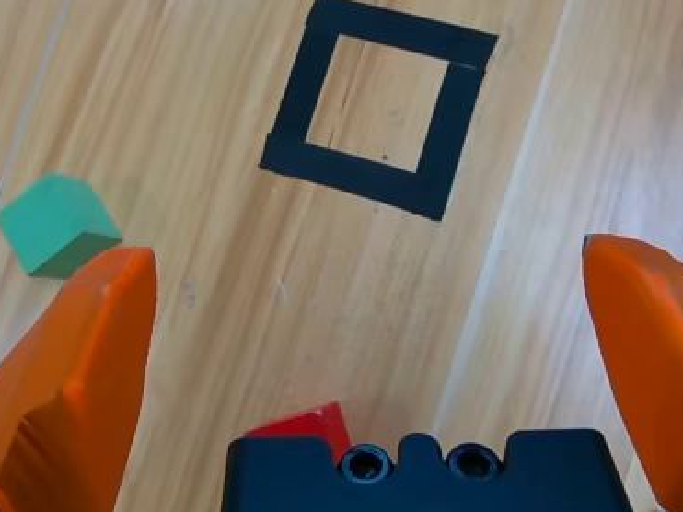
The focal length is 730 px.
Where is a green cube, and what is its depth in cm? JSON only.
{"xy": [56, 225], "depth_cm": 37.6}
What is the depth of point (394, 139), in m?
0.380
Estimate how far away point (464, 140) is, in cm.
37.2
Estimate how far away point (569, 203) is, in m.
0.356
